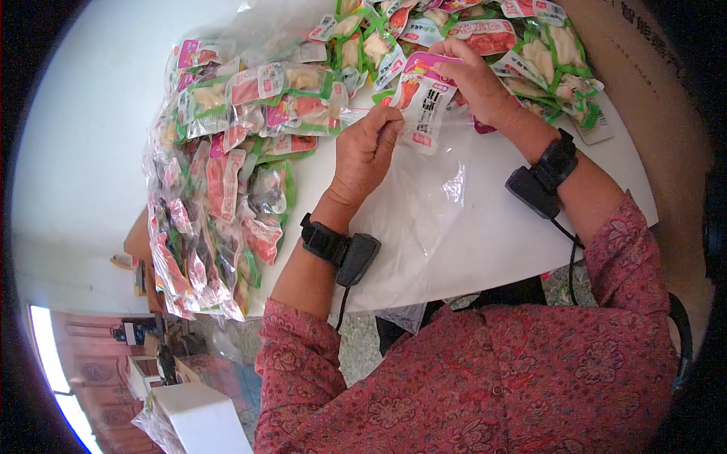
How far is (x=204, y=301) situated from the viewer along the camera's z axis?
0.394 m

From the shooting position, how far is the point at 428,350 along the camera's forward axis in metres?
0.311

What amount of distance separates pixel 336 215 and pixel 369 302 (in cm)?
11.9

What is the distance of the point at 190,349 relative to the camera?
61.15 inches

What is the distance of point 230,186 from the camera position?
0.360 m

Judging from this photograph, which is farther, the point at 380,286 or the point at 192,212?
the point at 192,212

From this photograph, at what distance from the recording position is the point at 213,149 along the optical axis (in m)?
0.355

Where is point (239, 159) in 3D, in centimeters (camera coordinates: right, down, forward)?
(-23.3, -12.3, 36.7)

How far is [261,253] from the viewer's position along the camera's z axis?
1.233 ft

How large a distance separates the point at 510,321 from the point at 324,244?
268 millimetres

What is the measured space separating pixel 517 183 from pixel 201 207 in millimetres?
510

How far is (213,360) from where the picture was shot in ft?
4.866

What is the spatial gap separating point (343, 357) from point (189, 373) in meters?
1.131

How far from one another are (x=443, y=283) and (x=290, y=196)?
269 millimetres

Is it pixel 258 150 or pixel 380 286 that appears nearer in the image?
pixel 380 286

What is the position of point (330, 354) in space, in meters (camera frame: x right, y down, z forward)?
(-0.049, 0.169, 0.272)

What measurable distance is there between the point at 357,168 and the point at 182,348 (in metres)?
2.561

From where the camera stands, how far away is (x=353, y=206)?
27.2cm

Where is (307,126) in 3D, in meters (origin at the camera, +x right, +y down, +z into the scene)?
(-0.097, -0.163, 0.345)

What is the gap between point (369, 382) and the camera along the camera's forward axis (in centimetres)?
21.7
